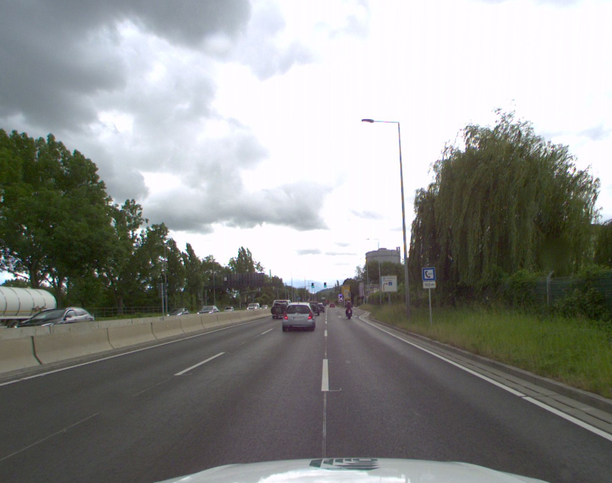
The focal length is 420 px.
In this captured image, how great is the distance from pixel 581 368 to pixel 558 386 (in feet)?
3.23

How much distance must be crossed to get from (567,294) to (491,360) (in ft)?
21.0

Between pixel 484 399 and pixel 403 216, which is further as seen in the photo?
pixel 403 216

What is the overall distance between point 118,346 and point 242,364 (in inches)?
247

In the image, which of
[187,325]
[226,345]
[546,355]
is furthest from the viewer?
[187,325]

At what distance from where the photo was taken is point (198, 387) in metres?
7.58

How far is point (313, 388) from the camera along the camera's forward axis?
7158 millimetres

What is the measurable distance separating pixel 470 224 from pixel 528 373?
1567 centimetres

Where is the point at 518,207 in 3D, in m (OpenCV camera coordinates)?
(11.42, -1.77, 22.00)

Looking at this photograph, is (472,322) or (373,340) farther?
(373,340)

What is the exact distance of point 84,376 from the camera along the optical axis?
30.5ft

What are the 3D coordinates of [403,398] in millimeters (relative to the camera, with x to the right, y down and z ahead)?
(1549, 2456, 6227)

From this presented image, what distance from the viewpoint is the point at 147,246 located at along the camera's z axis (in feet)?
214

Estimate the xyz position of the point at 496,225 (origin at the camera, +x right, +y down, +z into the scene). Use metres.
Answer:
(10.37, -0.83, 22.13)

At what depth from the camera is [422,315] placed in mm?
21502

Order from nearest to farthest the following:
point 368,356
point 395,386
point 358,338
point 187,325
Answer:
1. point 395,386
2. point 368,356
3. point 358,338
4. point 187,325

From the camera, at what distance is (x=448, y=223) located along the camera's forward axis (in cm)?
2382

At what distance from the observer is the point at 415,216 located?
94.3 feet

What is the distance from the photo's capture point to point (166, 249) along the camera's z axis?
6760 centimetres

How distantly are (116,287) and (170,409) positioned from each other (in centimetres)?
6518

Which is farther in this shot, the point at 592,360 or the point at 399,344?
the point at 399,344

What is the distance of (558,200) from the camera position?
81.0 feet

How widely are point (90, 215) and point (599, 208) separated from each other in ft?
137
